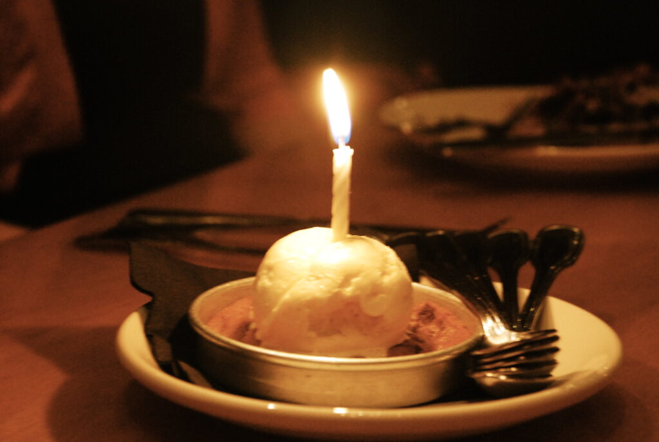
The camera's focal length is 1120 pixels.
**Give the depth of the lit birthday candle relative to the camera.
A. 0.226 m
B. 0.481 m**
B

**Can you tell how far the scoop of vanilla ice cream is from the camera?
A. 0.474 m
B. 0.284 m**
A

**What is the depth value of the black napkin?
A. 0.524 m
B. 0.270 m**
A

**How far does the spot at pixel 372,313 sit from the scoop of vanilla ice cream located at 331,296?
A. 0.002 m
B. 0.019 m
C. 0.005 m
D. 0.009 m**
B

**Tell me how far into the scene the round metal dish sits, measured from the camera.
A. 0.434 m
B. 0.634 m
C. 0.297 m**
A

